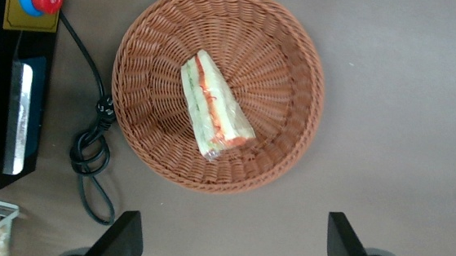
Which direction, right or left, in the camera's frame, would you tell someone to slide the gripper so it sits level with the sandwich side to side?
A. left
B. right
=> A. left
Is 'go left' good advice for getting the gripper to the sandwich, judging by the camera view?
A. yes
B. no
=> A. yes
